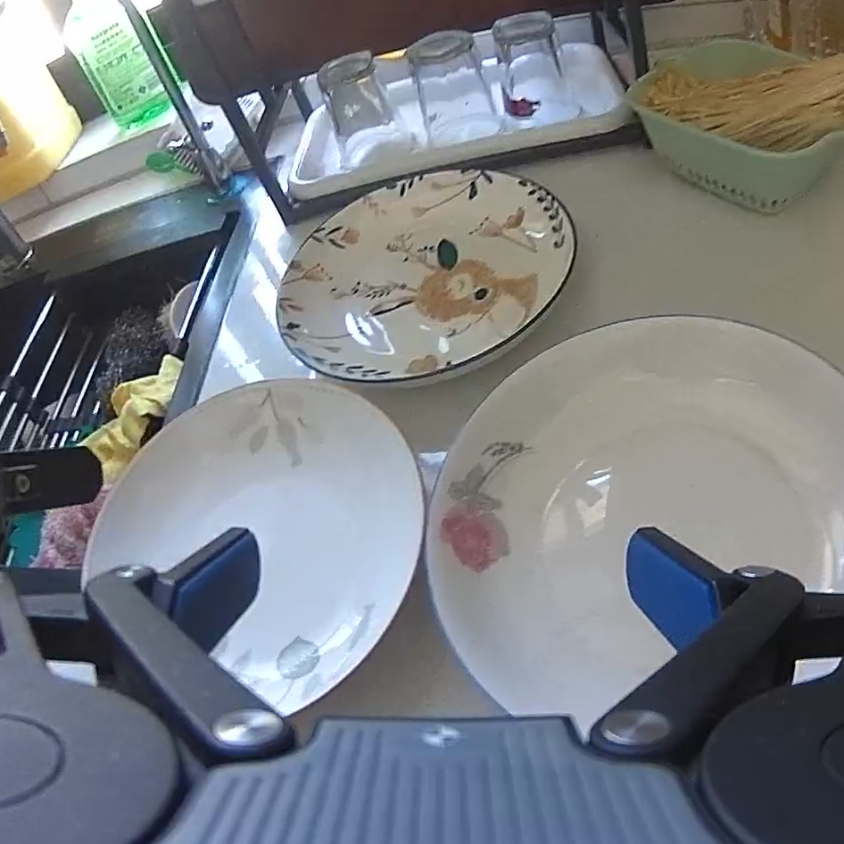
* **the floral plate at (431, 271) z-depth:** 401 millimetres
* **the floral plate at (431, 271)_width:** 179 millimetres
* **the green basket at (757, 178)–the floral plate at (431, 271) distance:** 204 millimetres
